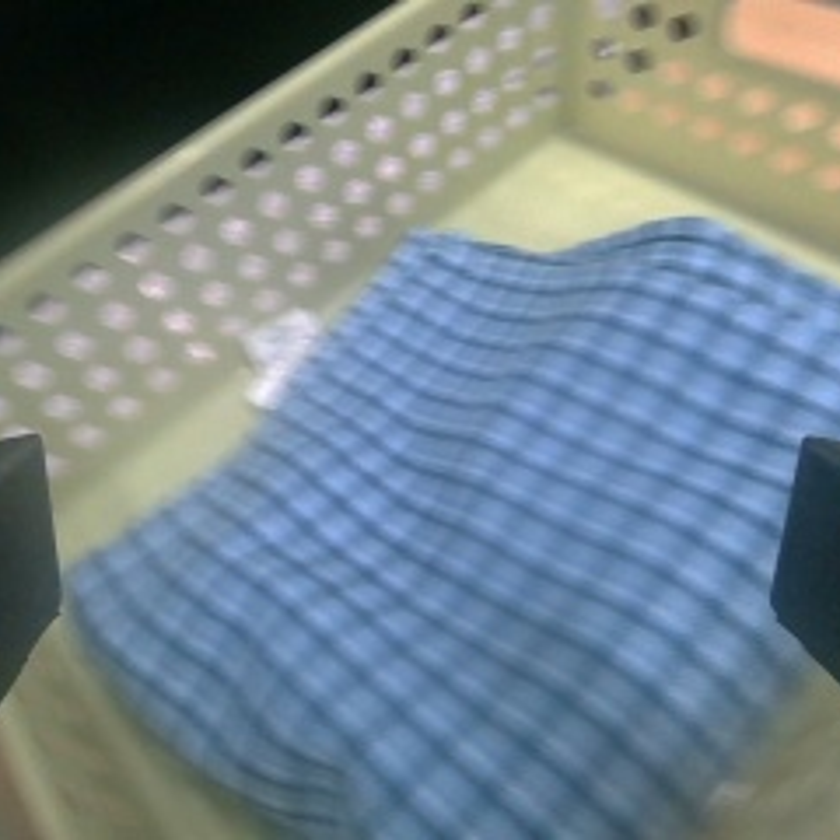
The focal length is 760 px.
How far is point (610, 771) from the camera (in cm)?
13.6
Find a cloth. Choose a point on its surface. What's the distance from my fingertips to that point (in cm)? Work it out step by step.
Where the fingertips would meet: at (405, 463), depth ~ 11.2 cm
Cloth: at (432, 624), depth ~ 16.5 cm
Forward = object depth - fingertip depth = 16.5 - 11.2 = 5.3 cm
Right of the fingertips ~ 1.0 cm
Down from the fingertips ~ 3.8 cm
Total distance = sqrt(forward**2 + right**2 + down**2) = sqrt(5.3**2 + 1.0**2 + 3.8**2) = 6.6 cm
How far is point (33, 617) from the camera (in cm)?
8.7
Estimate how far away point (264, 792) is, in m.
0.16
